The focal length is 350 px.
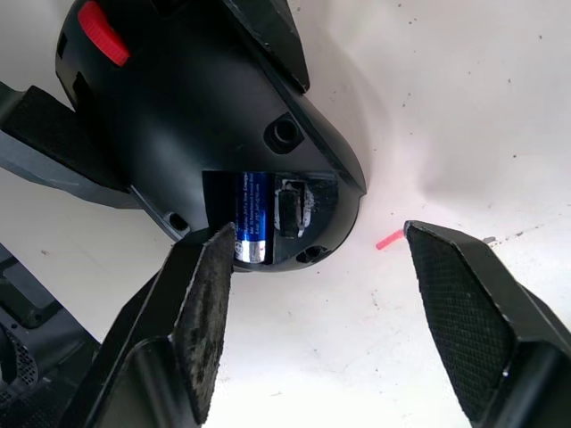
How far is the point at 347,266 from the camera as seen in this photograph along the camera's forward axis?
138 millimetres

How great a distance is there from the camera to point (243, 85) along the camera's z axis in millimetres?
90

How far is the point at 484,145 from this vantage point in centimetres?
11.4

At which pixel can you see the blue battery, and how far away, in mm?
[252,218], 111 mm

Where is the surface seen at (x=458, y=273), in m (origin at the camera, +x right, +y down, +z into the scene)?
(0.036, 0.014, 0.073)

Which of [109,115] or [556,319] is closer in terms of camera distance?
[556,319]

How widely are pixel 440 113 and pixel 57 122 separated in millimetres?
113

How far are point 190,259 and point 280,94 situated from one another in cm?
4.6

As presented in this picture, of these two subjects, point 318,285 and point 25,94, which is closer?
point 25,94

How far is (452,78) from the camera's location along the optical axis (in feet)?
0.36

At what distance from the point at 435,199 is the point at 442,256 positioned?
46mm

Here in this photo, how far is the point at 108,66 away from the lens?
9.8 cm

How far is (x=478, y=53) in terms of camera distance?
4.15 inches

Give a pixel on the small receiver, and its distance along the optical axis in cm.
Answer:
[290, 209], 10.7 cm

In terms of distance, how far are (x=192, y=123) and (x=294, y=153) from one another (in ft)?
0.10

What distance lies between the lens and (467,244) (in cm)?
7.6

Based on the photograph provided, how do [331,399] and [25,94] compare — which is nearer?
[25,94]

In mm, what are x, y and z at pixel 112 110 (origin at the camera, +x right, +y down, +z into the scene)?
(-50, -28, 101)

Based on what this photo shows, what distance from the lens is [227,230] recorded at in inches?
4.24
